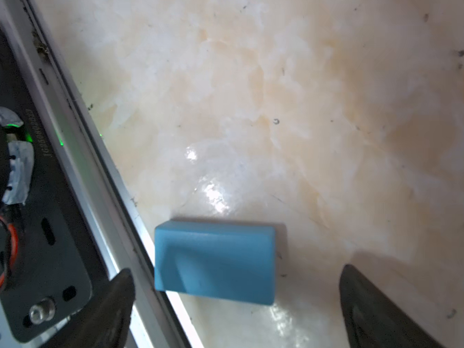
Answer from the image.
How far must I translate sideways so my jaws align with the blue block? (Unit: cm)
left 0.8 centimetres
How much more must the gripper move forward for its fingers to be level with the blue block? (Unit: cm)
1.1 centimetres
